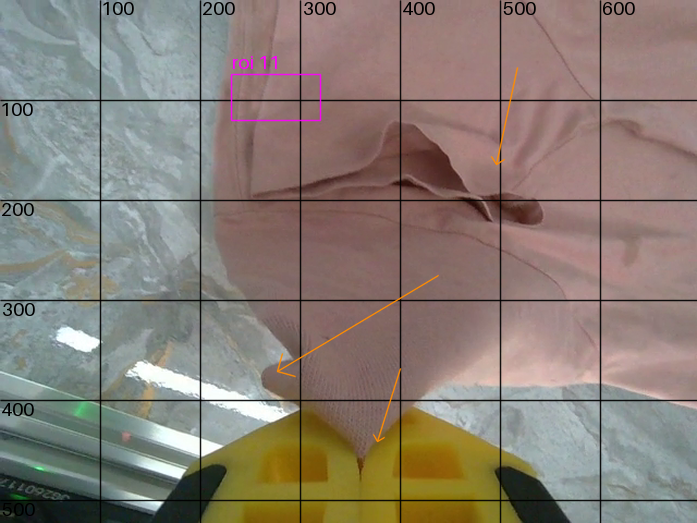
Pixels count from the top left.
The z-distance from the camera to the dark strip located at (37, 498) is two hundred thirteen millimetres.
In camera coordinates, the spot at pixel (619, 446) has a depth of three hundred twenty-one millimetres.
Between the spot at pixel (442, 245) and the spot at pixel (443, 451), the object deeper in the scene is the spot at pixel (442, 245).
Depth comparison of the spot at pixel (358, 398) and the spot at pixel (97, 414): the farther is the spot at pixel (97, 414).
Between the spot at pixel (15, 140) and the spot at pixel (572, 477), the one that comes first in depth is the spot at pixel (15, 140).
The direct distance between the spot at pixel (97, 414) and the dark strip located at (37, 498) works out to forty-eight millimetres.
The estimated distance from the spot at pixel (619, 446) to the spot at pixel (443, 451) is three hundred thirty-one millimetres.
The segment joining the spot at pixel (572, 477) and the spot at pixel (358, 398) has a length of three hundred ten millimetres.
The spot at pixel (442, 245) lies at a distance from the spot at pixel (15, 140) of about two hundred eleven millimetres.
